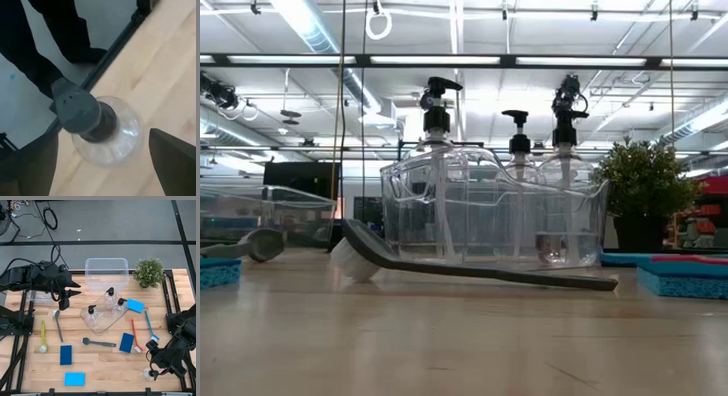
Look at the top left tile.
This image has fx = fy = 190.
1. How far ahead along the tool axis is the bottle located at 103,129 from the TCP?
around 2.0 centimeters
